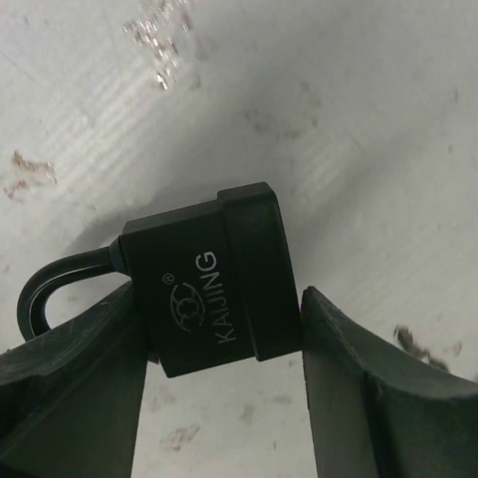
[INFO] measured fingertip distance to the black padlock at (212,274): 0.9 inches
